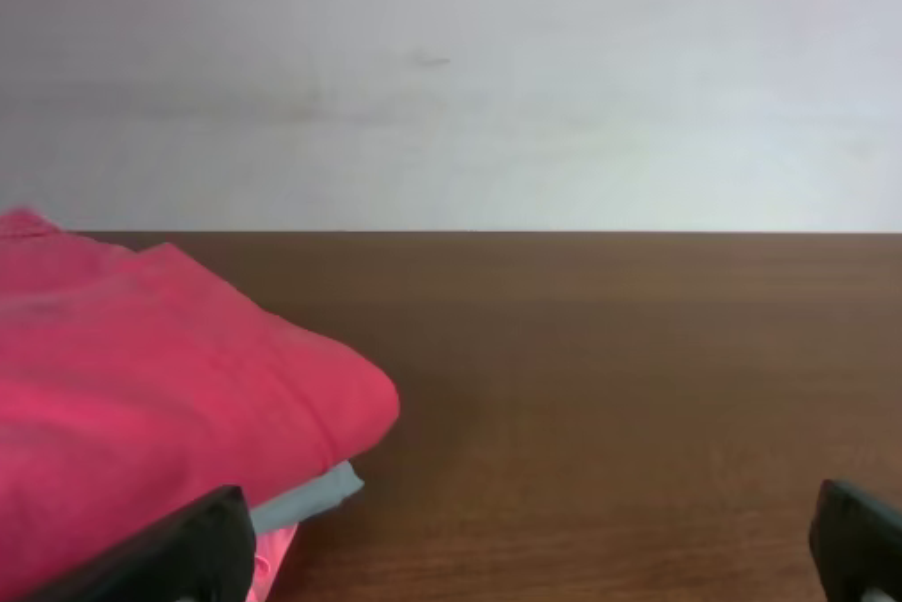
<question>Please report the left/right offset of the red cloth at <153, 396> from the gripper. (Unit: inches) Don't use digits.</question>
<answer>Left: five inches.</answer>
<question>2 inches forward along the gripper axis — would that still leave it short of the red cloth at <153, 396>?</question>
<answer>Yes.</answer>
